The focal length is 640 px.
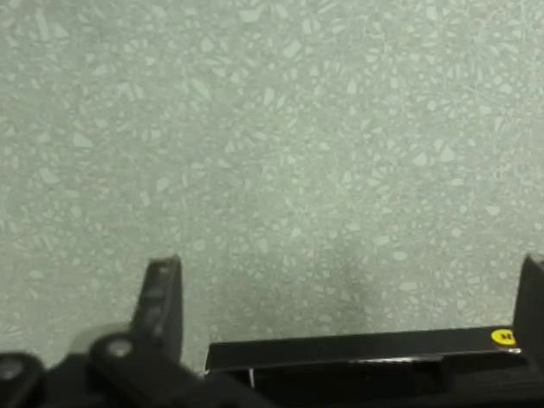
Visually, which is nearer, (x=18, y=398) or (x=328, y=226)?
(x=18, y=398)

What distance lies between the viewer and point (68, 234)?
25.6 centimetres

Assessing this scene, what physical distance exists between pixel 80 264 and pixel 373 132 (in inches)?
5.22

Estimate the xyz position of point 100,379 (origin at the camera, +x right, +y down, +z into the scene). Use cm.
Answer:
(-3.0, 3.1, 10.9)

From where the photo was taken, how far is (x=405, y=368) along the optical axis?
0.884 ft

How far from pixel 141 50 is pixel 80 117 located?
0.116 ft

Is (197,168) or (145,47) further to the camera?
(197,168)

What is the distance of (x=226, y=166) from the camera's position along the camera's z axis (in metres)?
0.240

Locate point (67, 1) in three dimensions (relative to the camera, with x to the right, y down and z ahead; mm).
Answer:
(-68, -67, 205)

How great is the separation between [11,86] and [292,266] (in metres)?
0.130

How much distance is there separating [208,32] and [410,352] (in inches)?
6.12

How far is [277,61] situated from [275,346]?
13.0 centimetres

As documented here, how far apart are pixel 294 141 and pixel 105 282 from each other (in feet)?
0.343

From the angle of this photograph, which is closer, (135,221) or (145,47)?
(145,47)

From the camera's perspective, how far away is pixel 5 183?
0.242m

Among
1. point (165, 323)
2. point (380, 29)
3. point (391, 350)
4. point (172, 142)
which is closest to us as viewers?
point (165, 323)

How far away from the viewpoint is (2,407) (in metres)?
0.095

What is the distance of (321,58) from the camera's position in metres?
0.217

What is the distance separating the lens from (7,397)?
9.8cm

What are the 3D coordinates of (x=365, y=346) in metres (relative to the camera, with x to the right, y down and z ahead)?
(0.040, 0.061, 0.279)

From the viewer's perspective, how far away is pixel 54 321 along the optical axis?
282mm

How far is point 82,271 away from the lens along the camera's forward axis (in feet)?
0.875

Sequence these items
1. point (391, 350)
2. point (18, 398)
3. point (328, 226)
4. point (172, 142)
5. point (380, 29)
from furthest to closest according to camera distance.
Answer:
point (391, 350)
point (328, 226)
point (172, 142)
point (380, 29)
point (18, 398)
